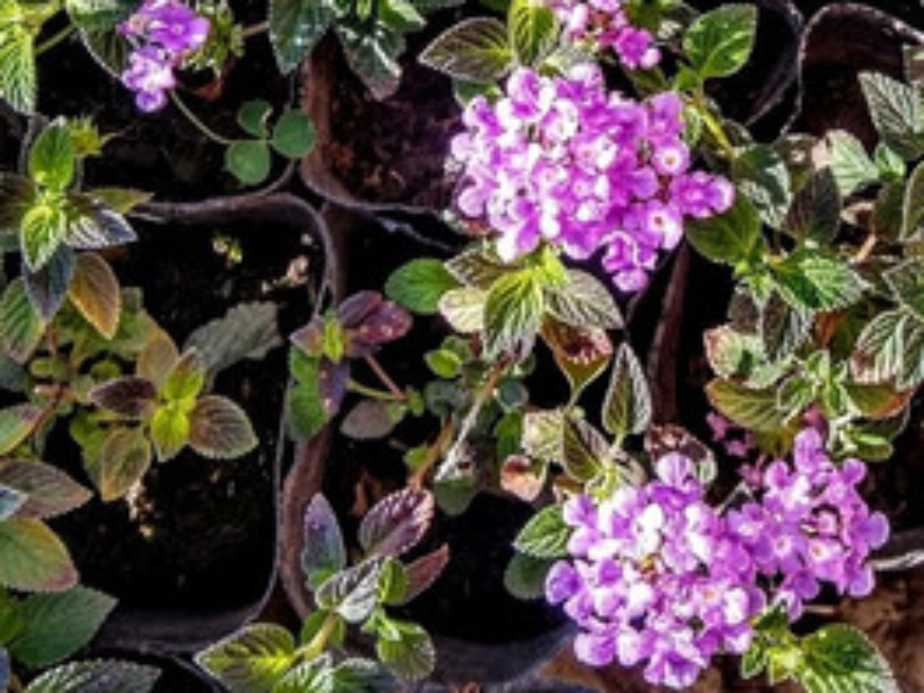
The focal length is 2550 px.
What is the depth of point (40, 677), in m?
0.51
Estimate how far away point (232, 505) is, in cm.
58.1
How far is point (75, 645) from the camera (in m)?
0.52
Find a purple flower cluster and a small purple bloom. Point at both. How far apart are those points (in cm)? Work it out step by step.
Purple flower cluster: at (708, 561), depth ≈ 46.8 cm
Small purple bloom: at (159, 40), depth ≈ 51.0 cm
Gap across the image ≈ 14.5 cm
Depth gap = 51.0 − 46.8 = 4.2 cm
Distance = √(gap across the image² + depth gap²) = √(14.5² + 4.2²) = 15.1 cm
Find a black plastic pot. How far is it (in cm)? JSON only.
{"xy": [379, 470], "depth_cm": 58.8}
